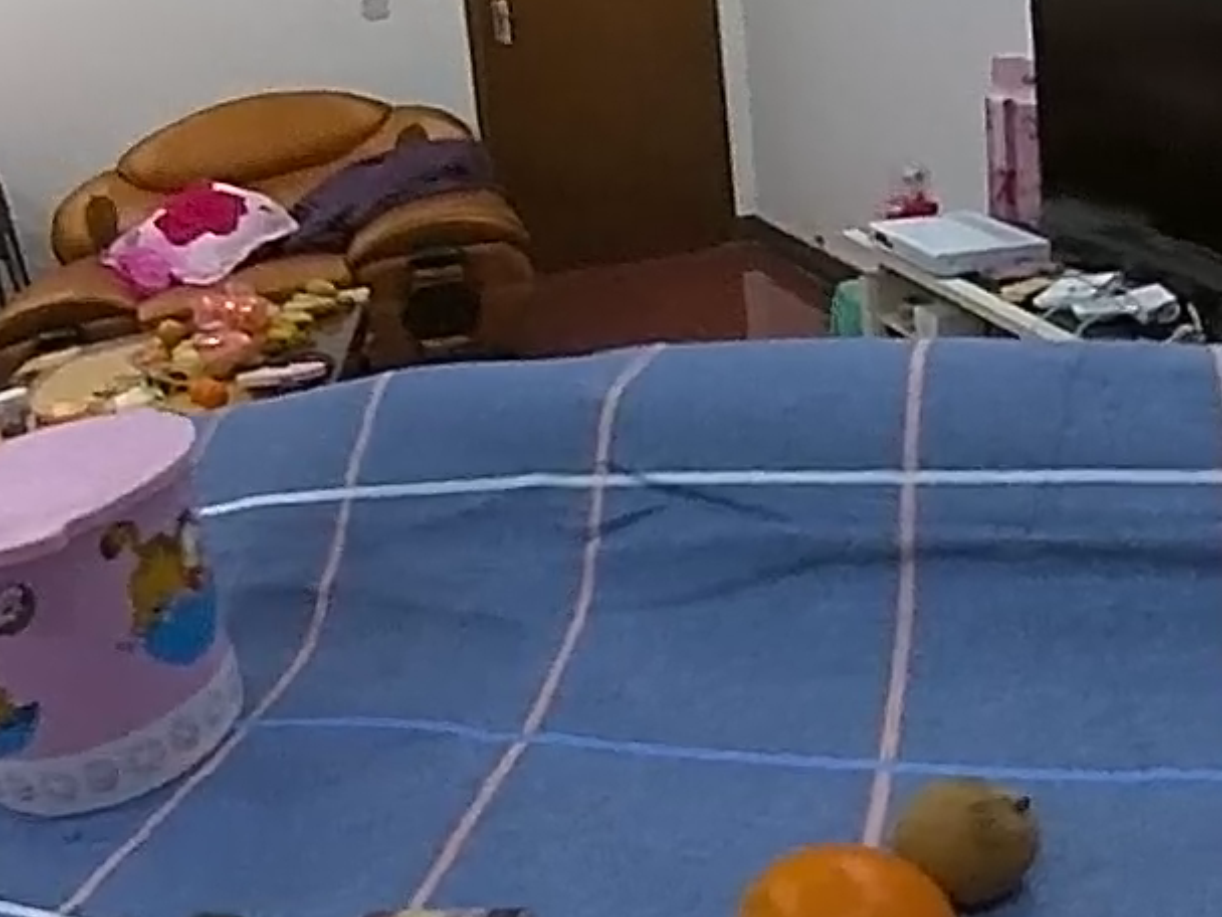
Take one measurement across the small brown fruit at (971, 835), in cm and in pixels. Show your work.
Actual size: about 2.8 cm
Edges: (919, 789), (1024, 882)
Apparent size = sqrt((1024 - 919)^2 + (882 - 789)^2) = 140 px
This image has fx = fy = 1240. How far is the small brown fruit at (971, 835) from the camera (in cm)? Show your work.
Distance from the camera = focal length * actual size / apparent size = 1240 * 2.8 / 140 = 24.8 cm
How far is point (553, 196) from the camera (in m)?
4.128
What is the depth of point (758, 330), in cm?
345.1
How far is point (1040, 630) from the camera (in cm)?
31.0
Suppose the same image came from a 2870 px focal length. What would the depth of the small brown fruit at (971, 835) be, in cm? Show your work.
Distance from the camera = focal length * actual size / apparent size = 2870 * 2.8 / 140 = 57.4 cm
